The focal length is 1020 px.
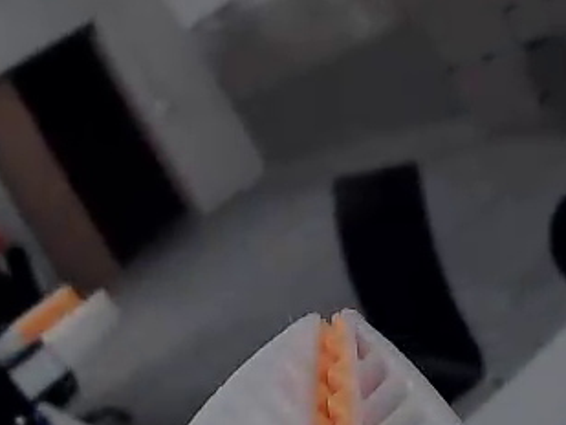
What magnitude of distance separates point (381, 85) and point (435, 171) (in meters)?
1.098

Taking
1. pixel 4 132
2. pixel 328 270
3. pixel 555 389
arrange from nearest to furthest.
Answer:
pixel 555 389 < pixel 328 270 < pixel 4 132

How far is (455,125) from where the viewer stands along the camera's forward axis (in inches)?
259.02

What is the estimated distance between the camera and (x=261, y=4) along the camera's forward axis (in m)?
7.674

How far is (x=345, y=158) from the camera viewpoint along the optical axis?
311.23 inches

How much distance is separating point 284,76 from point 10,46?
222.6cm

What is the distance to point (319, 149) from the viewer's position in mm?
8255

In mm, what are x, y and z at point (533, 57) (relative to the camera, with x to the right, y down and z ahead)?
(1301, -799, 5106)

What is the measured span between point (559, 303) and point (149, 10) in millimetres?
5642

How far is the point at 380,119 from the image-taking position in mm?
7317

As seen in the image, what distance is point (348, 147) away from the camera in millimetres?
7853

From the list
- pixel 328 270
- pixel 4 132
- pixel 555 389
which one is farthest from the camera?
pixel 4 132

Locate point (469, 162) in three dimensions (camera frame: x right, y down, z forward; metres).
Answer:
(1.103, -0.295, 5.942)

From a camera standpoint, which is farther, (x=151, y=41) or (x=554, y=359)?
(x=151, y=41)

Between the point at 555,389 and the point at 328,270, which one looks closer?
the point at 555,389

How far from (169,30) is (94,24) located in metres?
0.643

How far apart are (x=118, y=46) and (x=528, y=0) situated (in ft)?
13.733

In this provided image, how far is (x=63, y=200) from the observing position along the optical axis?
7973 mm

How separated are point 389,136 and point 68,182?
2.605 metres

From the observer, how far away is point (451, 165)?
20.010 feet

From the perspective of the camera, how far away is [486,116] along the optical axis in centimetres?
563.1

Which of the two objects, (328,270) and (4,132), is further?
(4,132)

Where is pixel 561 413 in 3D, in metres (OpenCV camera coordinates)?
(0.295, 0.216, 1.029)
